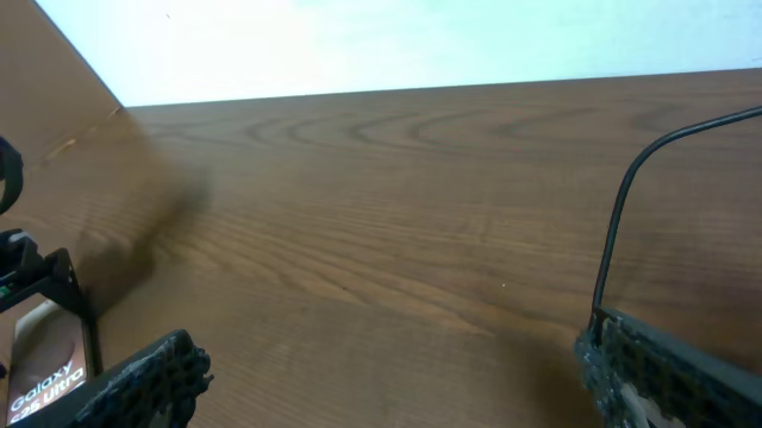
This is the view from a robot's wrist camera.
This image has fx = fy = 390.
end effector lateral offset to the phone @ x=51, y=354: 30.7 centimeters left
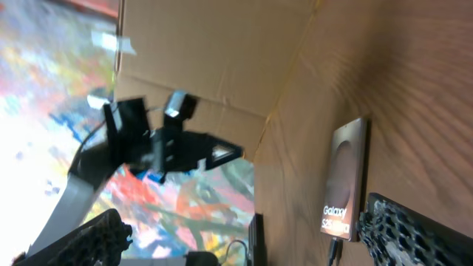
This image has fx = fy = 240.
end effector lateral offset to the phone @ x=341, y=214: 13.5 centimeters right
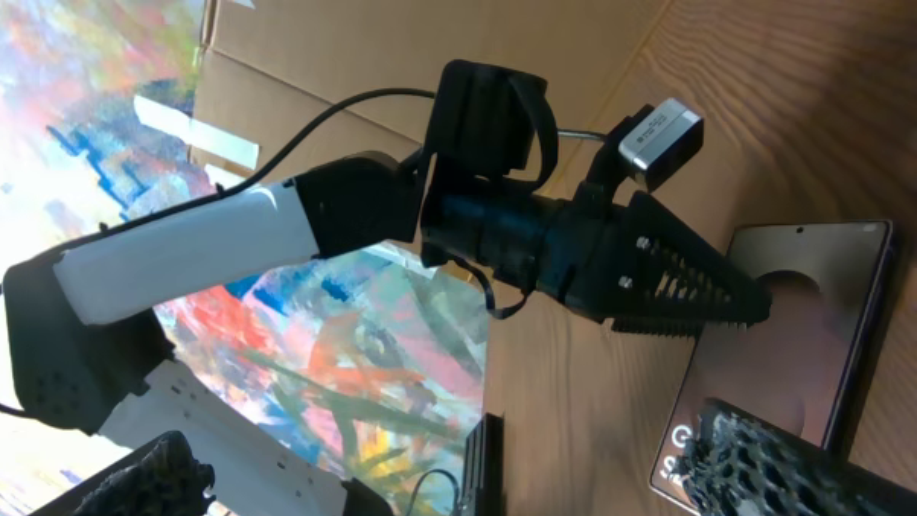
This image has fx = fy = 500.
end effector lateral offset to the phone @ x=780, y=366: 17.7 centimeters right
